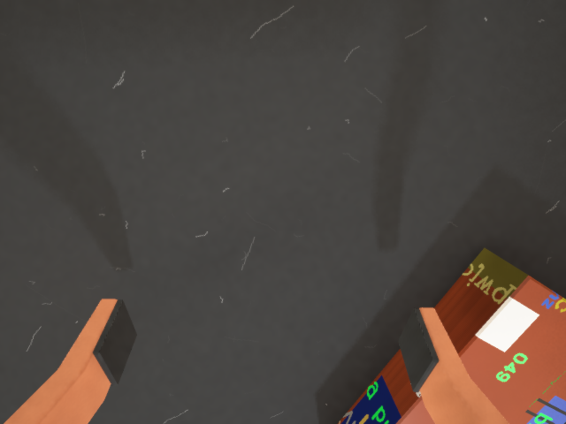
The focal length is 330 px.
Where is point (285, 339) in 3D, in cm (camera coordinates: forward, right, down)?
(14.7, 0.1, 5.7)

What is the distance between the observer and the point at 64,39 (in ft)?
0.344

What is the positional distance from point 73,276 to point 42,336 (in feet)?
0.107

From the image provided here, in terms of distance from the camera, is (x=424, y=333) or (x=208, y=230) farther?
(x=208, y=230)

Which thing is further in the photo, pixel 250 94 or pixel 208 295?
pixel 208 295

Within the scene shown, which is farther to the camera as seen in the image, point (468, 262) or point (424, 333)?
point (468, 262)

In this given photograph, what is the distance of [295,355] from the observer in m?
0.151

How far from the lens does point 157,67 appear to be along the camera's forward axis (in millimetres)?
110

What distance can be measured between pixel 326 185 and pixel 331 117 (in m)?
0.025

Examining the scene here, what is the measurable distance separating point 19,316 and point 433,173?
0.176 meters

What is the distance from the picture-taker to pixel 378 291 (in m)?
0.143

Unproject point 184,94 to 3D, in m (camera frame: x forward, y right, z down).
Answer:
(0.113, -0.034, -0.040)

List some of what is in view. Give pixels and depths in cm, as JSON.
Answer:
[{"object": "box", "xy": [493, 348], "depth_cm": 12.5}]

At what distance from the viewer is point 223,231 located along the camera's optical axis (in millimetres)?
129

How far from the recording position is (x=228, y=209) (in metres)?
0.127

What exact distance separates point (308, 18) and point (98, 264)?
11.9 cm

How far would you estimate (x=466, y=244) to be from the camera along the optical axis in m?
0.139

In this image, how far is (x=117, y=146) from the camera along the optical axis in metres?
0.116
